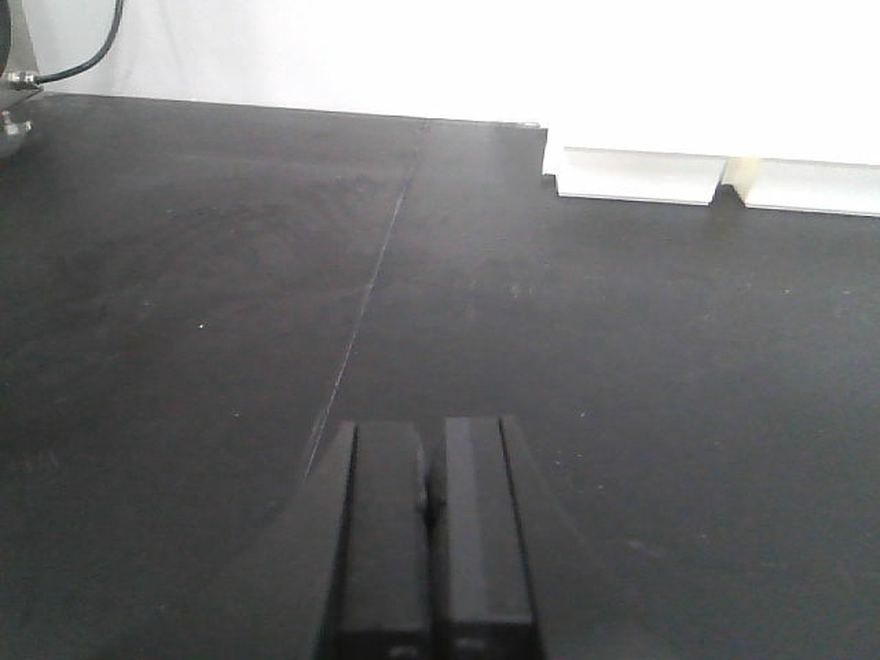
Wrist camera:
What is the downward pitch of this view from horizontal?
35°.

